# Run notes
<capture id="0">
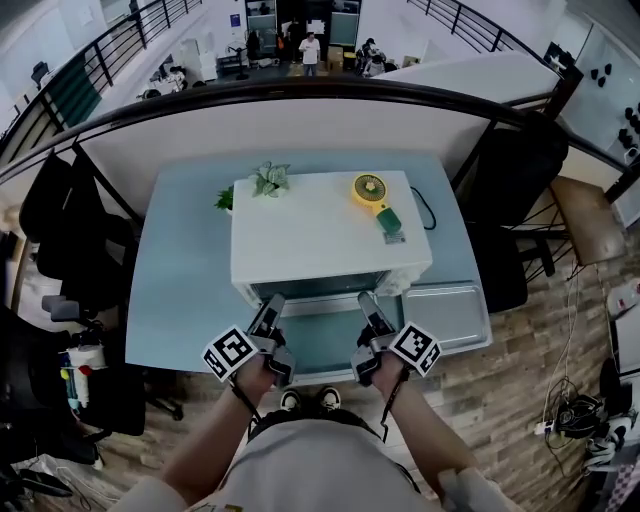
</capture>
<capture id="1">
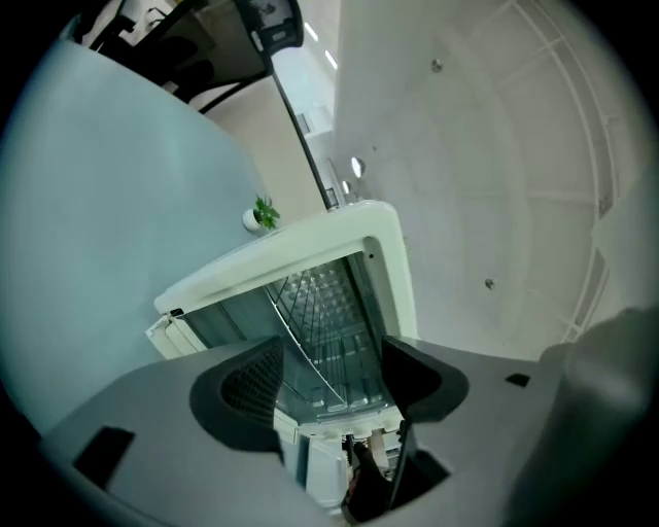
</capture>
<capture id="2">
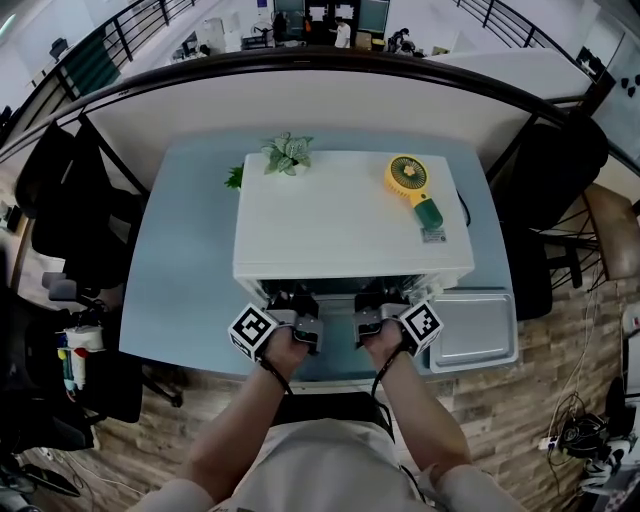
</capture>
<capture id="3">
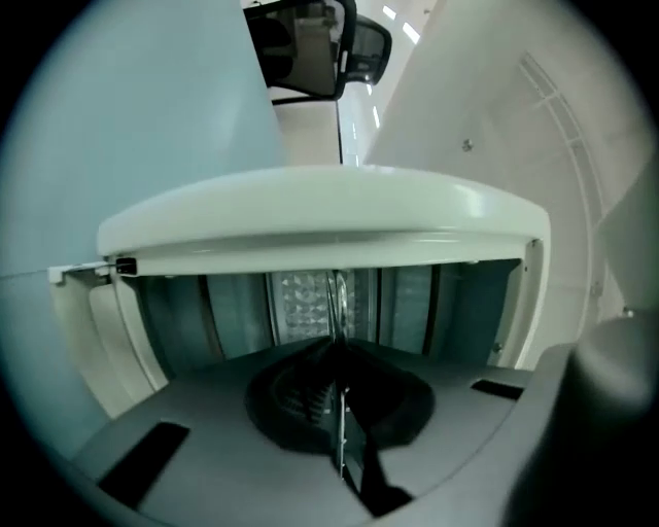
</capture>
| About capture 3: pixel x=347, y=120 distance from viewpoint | 68 cm. |
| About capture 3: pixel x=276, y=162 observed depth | 45 cm. |
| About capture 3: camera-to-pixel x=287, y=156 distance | 61 cm. |
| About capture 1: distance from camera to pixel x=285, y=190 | 65 cm. |
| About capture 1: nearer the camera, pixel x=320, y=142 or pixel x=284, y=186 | Pixel x=284, y=186. |
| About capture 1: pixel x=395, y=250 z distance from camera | 10 cm. |
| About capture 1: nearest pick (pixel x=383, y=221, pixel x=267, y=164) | Pixel x=383, y=221. |
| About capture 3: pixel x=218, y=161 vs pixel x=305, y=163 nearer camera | Pixel x=218, y=161. |
